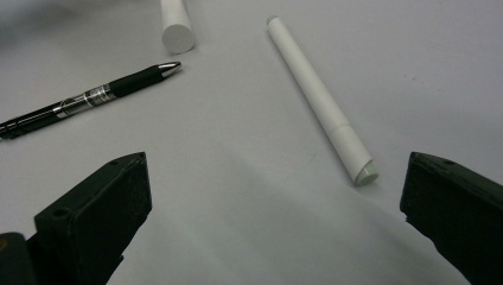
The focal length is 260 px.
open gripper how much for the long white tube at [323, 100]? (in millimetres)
12 mm
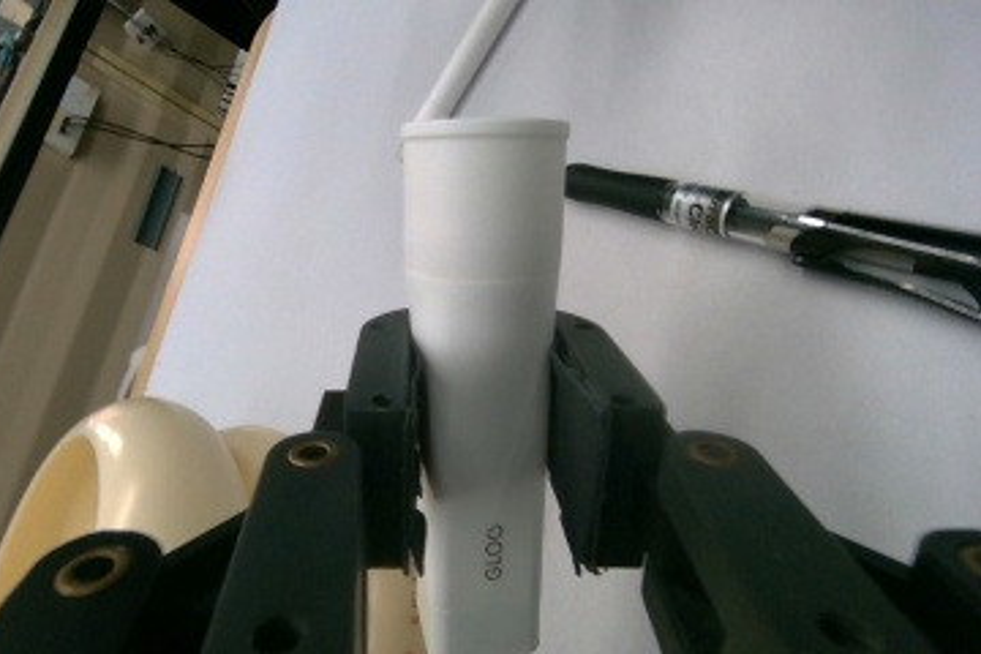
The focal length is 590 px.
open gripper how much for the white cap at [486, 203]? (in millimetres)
20 mm
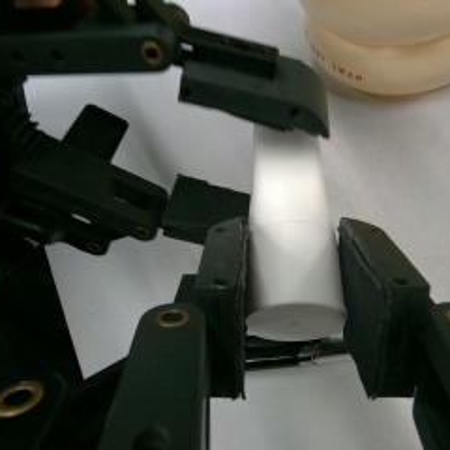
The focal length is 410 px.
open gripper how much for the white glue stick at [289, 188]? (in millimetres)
18 mm
